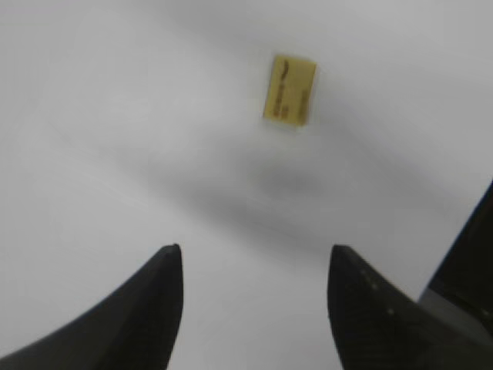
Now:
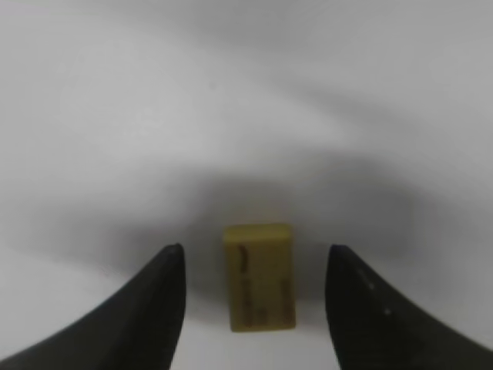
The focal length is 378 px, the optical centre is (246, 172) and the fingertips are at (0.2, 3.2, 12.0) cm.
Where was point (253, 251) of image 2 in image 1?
[292, 67]
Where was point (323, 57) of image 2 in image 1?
out of view
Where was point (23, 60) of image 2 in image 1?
out of view
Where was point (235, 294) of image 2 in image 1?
[272, 92]
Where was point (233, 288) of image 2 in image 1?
[272, 88]
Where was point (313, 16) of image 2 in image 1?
out of view
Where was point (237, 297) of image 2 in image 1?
[273, 95]
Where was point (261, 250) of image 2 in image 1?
[297, 68]
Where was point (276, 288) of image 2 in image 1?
[299, 95]
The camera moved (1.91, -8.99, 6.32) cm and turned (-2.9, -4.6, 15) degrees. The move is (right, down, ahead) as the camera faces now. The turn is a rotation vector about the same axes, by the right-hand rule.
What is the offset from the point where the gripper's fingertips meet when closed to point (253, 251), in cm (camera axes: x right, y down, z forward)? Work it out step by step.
In image 1: (292, 67)
Lens distortion: small
Corrected for the turn = (292, 67) rotated by (2.9, 4.6, -15) degrees = (292, 32)
Shift in y = 32 - 251 = -219 px
Pixels from centre = 32 - 172 = -140 px
Depth = (focal length · move down - pixels from centre · move ahead) / shift = (378 · (-8.99) - (-140) · 6.32) / (-219) = (-3398.22 - (-884.8)) / (-219) = -2513.42 / (-219) = 11.5 cm
Right of the camera = (x - centre x) · depth / focal length = (253 - 246) · 11.5 / 378 = 0.2 cm
Down from the camera = (y - centre y) · depth / focal length = (251 - 172) · 11.5 / 378 = 2.4 cm
From the fingertips = (right, down, depth) - fingertips = (0.2, 2.4, 11.5) - (0.2, 3.2, 12.0) = (0.0, -0.8, -0.5) cm
Would the fingertips close on that exact spot? yes
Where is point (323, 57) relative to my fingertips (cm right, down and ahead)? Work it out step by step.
In image 1: out of view, so can't triangulate
Estimated depth ≈ 11.2 cm
Right of the camera = (x - centre x) · depth / focal length = (323 - 246) · 11.2 / 378 = 2.3 cm
Down from the camera = (y - centre y) · depth / focal length = (57 - 172) · 11.2 / 378 = -3.4 cm
From the fingertips = (right, down, depth) - fingertips = (2.3, -3.4, 11.2) - (0.2, 3.2, 12.0) = (2.1, -6.6, -0.8) cm
Would the fingertips close on that exact spot? no
